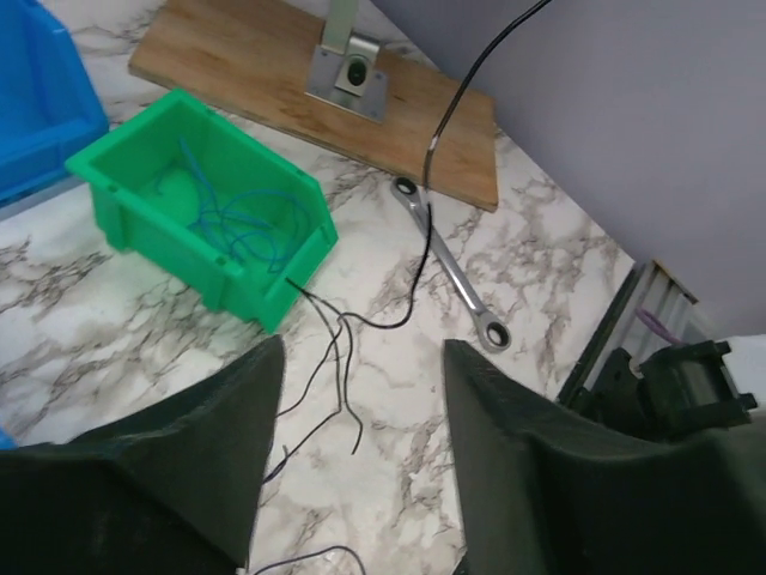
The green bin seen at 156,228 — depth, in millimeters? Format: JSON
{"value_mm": 341}
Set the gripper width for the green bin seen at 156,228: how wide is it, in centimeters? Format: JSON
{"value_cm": 13.0}
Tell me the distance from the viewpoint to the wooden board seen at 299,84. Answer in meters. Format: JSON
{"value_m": 0.550}
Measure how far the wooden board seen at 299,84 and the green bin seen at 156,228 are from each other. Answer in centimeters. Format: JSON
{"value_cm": 29.5}
